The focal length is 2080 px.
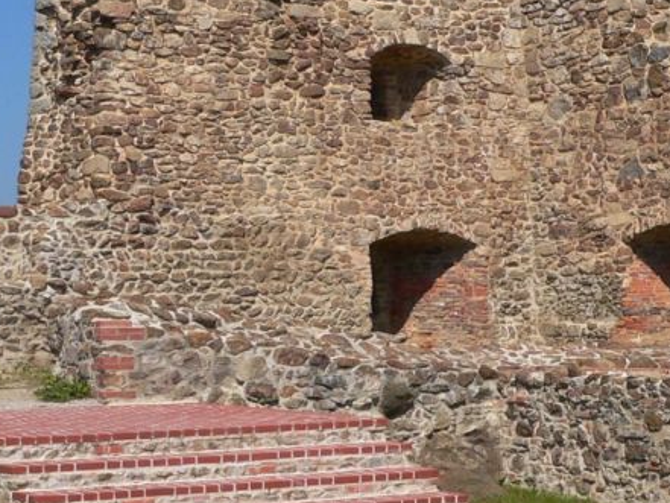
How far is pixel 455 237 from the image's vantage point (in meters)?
22.1

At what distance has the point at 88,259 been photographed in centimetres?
1990

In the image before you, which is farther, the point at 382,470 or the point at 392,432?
the point at 392,432

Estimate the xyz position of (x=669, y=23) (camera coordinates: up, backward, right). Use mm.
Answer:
(2287, -20669, 3341)

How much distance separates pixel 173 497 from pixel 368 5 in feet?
35.4

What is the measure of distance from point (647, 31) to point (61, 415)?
921 centimetres

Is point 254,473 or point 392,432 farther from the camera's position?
point 392,432

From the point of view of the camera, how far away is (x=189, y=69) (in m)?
20.3

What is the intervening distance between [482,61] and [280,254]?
3117mm

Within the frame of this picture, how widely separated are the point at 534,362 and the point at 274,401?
2588mm

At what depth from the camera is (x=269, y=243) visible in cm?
2079

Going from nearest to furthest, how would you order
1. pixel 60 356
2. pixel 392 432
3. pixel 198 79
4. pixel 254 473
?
1. pixel 254 473
2. pixel 392 432
3. pixel 60 356
4. pixel 198 79

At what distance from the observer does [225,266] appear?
20555 millimetres

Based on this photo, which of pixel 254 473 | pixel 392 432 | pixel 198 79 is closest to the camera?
pixel 254 473

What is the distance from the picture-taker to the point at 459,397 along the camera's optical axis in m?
14.1

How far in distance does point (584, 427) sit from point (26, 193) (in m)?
8.67

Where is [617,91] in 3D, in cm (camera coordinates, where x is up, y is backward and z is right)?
(163, -2106, 287)

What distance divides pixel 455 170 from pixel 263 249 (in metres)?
2.40

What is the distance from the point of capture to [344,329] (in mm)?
21151

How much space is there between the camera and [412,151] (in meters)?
21.7

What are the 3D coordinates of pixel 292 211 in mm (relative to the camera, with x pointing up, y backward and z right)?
(394, -20920, -419)

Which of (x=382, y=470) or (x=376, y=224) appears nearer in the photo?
(x=382, y=470)

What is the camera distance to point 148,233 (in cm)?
2011
